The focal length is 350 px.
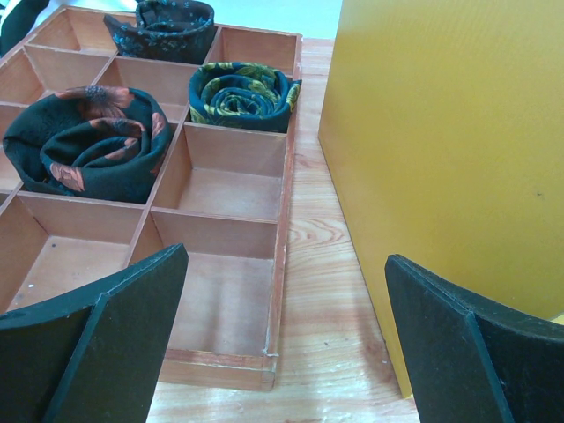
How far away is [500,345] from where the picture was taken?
7.0 centimetres

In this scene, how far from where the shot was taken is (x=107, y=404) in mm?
87

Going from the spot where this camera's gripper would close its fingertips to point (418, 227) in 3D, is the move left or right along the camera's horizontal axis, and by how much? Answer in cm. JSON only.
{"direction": "right", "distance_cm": 6.6}

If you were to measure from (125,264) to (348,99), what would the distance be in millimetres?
184

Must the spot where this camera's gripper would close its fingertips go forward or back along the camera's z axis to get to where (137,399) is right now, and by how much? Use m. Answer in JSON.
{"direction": "back", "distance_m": 0.045}

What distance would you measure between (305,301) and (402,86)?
147mm

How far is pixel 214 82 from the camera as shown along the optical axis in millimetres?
297

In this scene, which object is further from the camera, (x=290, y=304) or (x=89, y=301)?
(x=290, y=304)

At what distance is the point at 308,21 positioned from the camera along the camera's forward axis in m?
0.481

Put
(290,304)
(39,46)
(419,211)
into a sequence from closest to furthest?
(419,211) → (290,304) → (39,46)

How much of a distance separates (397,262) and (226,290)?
0.133m

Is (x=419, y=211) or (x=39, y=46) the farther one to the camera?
(x=39, y=46)

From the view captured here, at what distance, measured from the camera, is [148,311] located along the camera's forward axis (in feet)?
0.362

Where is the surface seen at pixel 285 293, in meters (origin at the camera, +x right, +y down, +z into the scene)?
(-0.002, 0.054, 0.239)

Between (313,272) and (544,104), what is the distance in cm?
17.8

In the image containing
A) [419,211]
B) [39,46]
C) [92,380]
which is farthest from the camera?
[39,46]

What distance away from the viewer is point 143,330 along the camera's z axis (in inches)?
4.21

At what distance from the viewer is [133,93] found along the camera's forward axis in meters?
0.243

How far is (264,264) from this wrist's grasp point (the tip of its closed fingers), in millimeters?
102

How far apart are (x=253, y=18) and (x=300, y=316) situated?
0.414 meters

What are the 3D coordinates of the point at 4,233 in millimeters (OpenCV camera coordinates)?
(-172, 11, 206)

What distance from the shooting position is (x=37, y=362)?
0.202 feet

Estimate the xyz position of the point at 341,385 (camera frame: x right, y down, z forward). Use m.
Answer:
(0.033, 0.103, 0.206)

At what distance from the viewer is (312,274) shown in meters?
0.250

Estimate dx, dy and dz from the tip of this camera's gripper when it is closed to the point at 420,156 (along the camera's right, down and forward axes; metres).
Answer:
(0.065, -0.046, 0.016)

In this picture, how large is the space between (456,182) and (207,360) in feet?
0.456

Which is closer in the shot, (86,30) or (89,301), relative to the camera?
(89,301)
